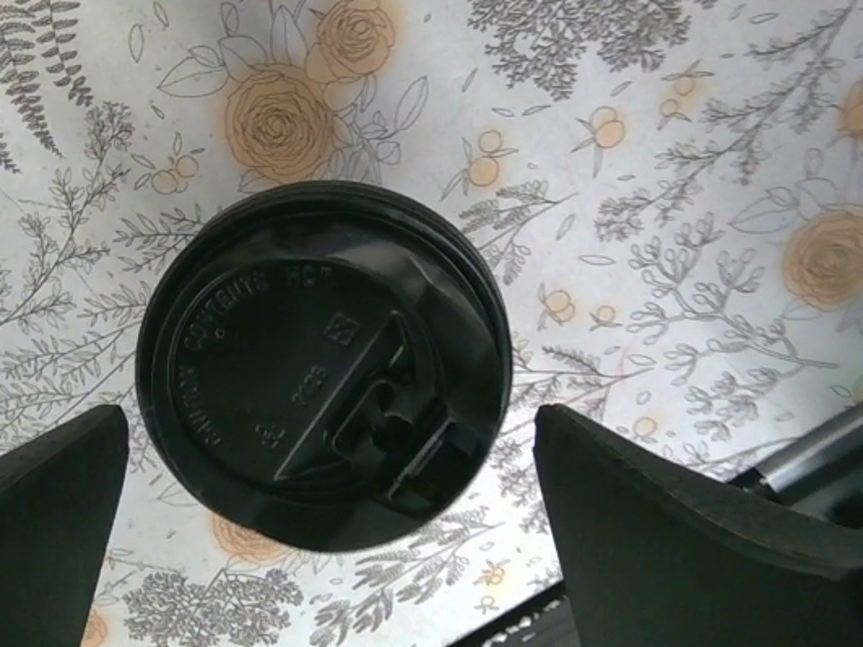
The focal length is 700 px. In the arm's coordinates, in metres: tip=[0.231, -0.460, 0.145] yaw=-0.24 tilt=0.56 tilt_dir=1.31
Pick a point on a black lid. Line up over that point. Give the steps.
Black lid: pixel (324, 368)
Going straight down, the gripper lands at: (334, 396)
Gap right in the image ≈ -0.003 m
Gap up in the image ≈ 0.007 m
Image right, in the arm's axes = (cos(yaw), sin(yaw)) = (cos(-0.24), sin(-0.24)) = (0.971, -0.238)
Image up, in the arm's axes = (-sin(yaw), cos(yaw)) = (0.238, 0.971)
Move = gap right × image right + gap up × image up = -0.003 × (0.971, -0.238) + 0.007 × (0.238, 0.971) = (-0.001, 0.008) m
New position = tip + move = (0.231, -0.460) + (-0.001, 0.008) = (0.230, -0.452) m
Length of the move = √((-0.001)² + 0.008²) = 0.008 m
Lined up before moving (within 0.02 m)? 0.008 < 0.02, so yes
